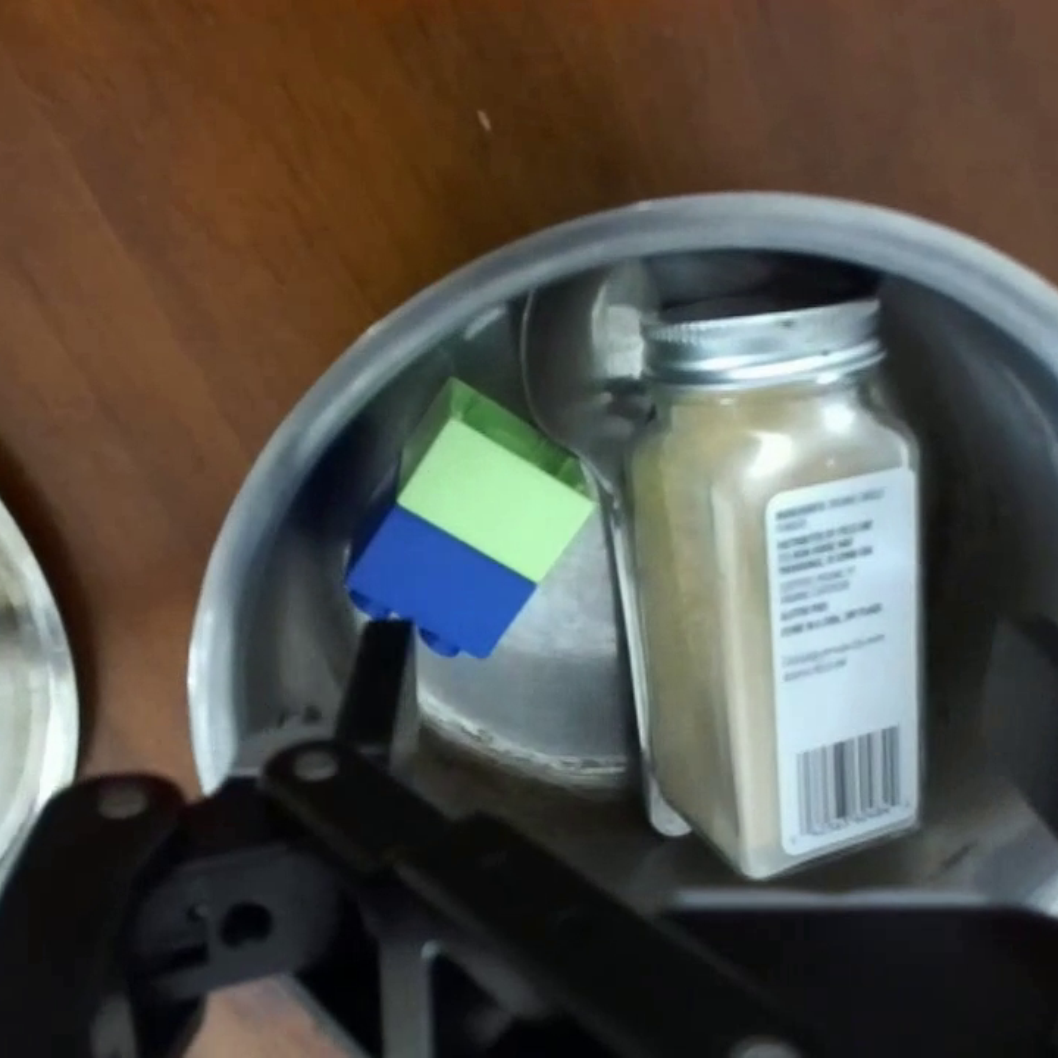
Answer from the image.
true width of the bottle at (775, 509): 5.1 cm
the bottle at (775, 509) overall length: 10.3 cm
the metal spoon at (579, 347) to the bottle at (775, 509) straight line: 4.7 cm
